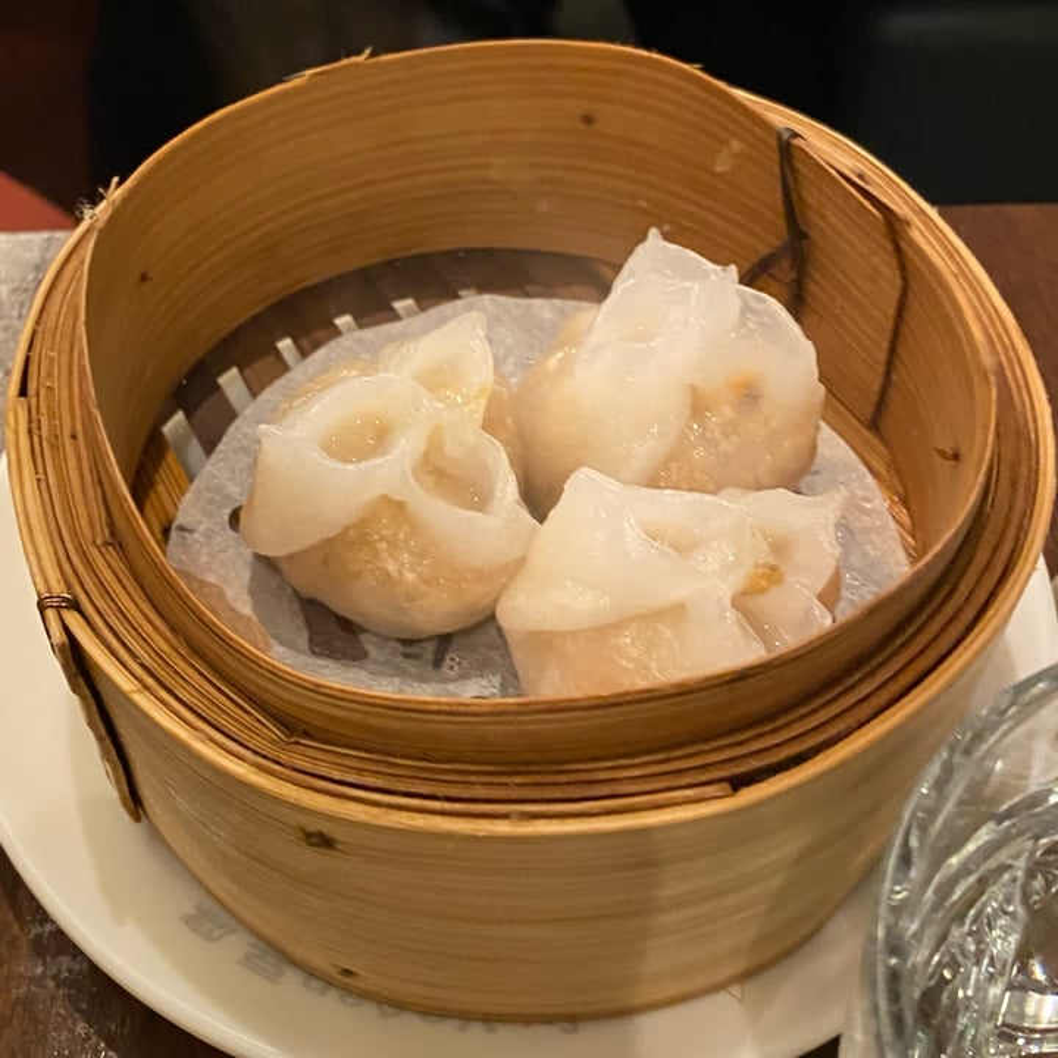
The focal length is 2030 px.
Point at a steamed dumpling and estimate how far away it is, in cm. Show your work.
Location: (664, 585)
Edges: (497, 617), (835, 550)
Size in the image = √((835 - 497)² + (617 - 550)²) = 345 px
Actual size ≈ 5.6 cm
Distance from the camera = focal length × actual size / size in the image = 2030 × 5.6 / 345 = 33.0 cm
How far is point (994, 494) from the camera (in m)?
0.314
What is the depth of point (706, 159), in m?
0.385
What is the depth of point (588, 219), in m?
0.408
